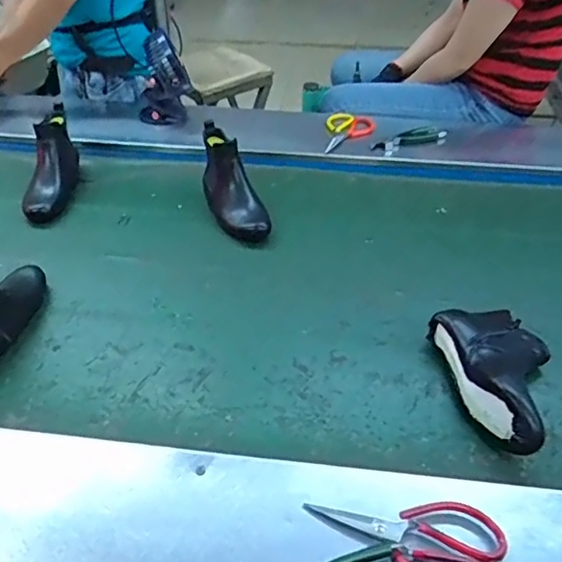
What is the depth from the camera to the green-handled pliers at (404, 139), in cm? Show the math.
Edge pixels: (371, 150), (446, 131)
Real size parallel to the image plane ≈ 17.6 cm
Size in the image = √((446 - 371)² + (150 - 131)²) = 77 px
Focal length ≈ 580 px
Depth = focal length · real size / size in the image = 580 · 17.6 / 77 = 132.6 cm
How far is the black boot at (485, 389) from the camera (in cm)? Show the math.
Edge pixels: (451, 309), (531, 454)
Real size parallel to the image plane ≈ 22.1 cm
Size in the image = √((531 - 451)² + (454 - 309)²) = 166 px
Depth = focal length · real size / size in the image = 580 · 22.1 / 166 = 77.2 cm
